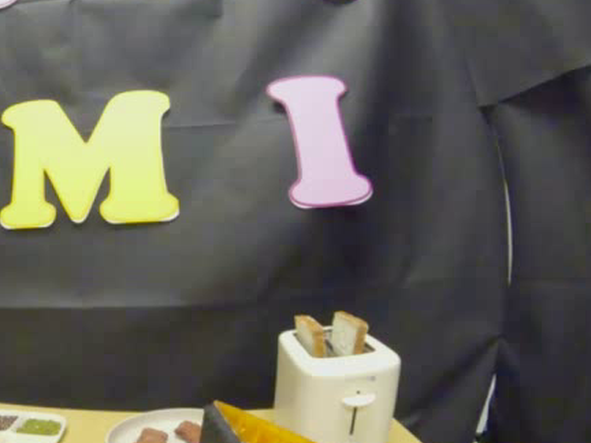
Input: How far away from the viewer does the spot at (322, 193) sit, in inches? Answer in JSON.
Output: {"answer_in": 34.0}
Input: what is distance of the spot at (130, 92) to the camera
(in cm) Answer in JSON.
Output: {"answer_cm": 82.2}
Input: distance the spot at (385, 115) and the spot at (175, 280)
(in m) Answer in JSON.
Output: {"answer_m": 0.586}
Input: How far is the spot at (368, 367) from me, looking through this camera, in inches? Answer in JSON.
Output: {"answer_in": 18.7}
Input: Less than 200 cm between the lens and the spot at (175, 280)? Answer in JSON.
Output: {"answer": true}
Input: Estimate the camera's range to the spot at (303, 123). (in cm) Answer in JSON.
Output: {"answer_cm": 87.5}
